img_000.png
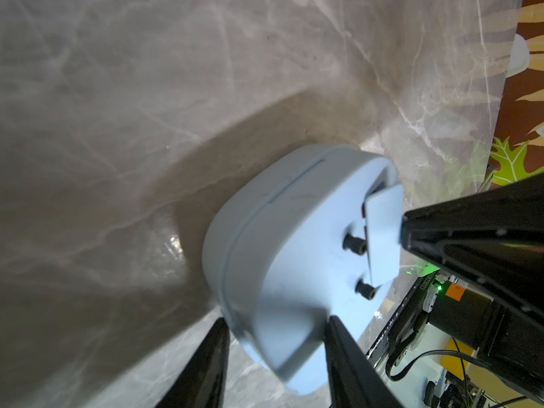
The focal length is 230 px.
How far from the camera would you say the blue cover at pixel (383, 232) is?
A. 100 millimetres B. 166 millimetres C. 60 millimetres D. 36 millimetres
A.
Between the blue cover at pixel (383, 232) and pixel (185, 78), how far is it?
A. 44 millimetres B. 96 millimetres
B.
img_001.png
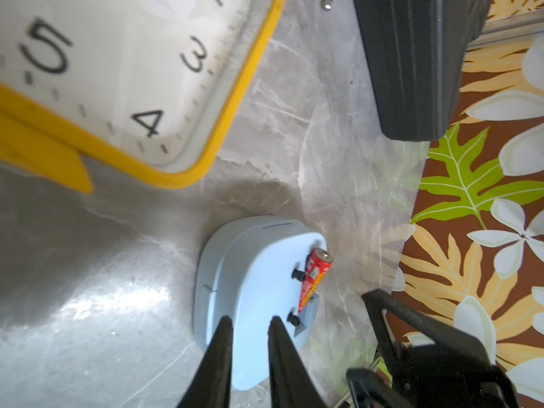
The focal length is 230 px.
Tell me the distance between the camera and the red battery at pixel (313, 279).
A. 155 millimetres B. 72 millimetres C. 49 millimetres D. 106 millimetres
A.
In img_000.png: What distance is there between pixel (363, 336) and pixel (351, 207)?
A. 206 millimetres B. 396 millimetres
A.
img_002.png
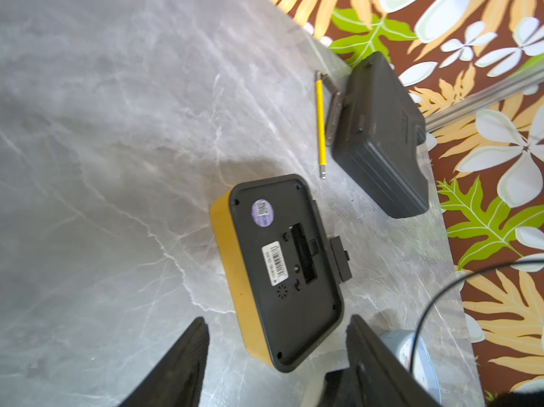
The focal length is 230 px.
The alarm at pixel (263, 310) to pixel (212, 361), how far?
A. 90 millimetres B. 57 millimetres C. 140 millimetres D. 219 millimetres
B.
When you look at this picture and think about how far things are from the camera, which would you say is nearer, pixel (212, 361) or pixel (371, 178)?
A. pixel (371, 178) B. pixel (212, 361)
B.
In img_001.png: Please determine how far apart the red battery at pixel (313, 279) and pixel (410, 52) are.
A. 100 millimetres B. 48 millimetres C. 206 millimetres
C.
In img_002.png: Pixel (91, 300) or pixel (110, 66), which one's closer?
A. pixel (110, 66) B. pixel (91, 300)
B.
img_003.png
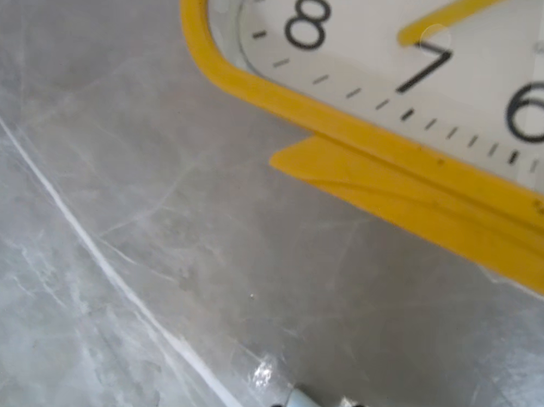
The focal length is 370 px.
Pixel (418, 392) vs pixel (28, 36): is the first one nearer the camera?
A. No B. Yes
B.
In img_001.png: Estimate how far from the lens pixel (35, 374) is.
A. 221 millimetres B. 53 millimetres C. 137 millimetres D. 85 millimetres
D.
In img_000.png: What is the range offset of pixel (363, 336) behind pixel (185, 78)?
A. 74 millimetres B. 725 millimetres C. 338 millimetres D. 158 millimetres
D.
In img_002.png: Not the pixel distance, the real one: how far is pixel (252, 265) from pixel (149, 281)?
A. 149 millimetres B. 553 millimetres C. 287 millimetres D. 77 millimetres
D.
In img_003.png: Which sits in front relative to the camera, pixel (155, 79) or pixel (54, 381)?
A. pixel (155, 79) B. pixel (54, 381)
A.
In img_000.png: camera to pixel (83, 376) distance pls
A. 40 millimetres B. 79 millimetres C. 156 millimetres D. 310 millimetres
B.
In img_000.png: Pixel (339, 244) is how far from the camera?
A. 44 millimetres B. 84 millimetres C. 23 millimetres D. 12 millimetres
B.
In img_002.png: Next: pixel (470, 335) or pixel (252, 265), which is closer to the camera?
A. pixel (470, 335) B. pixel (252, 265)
B.
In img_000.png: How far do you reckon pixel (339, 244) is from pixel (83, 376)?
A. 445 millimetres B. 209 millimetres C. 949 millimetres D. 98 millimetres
D.
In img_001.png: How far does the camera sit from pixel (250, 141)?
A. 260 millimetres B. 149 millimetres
B.
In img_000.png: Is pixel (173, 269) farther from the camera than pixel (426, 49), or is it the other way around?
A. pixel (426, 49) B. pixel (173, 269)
A.
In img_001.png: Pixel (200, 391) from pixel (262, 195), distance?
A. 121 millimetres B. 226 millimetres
A.
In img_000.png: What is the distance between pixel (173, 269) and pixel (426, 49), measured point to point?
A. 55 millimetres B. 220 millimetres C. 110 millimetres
B.
